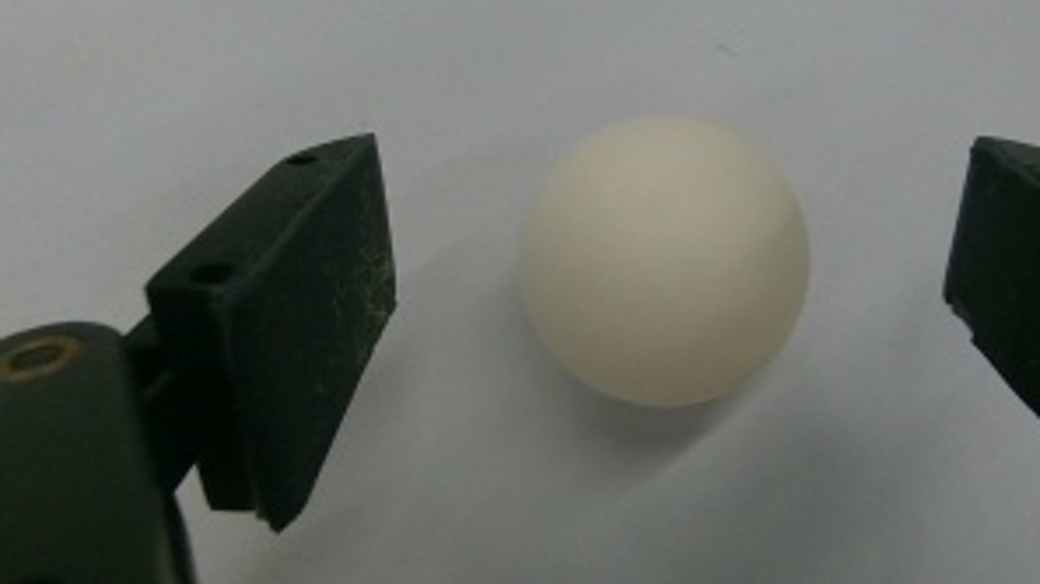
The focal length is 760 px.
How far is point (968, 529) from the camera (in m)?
0.120
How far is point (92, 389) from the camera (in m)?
0.061
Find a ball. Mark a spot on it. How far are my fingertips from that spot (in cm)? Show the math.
Where the fingertips would meet: pixel (656, 215), depth ≈ 10.8 cm
Ball: pixel (663, 260), depth ≈ 9.2 cm
Ahead = object depth - fingertip depth = 9.2 - 10.8 = -1.6 cm
Right of the fingertips ≈ 0.0 cm
Down from the fingertips ≈ 0.6 cm
Total distance = sqrt(ahead^2 + right^2 + down^2) = sqrt((-1.6)^2 + 0.0^2 + 0.6^2) = 1.7 cm
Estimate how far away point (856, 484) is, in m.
0.120
